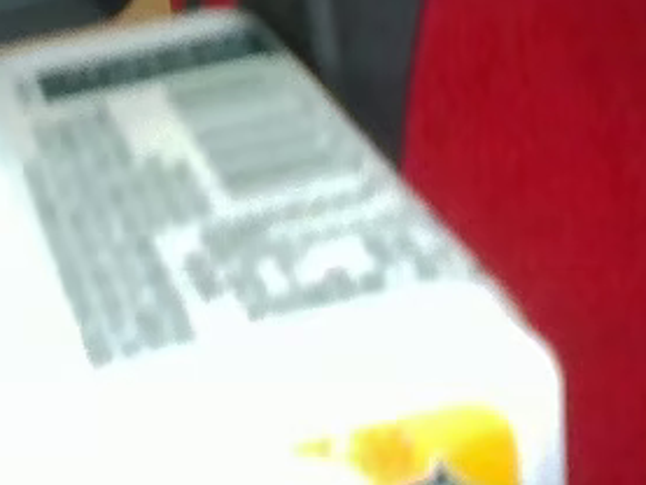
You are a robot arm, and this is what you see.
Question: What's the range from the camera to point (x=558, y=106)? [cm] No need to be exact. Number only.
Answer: 44

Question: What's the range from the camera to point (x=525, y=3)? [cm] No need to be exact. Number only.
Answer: 45

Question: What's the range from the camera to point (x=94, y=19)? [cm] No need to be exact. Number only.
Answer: 43

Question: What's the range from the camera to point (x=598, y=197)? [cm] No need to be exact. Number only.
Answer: 43

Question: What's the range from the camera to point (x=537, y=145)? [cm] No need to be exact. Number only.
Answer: 44

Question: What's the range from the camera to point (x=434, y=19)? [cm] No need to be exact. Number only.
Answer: 46

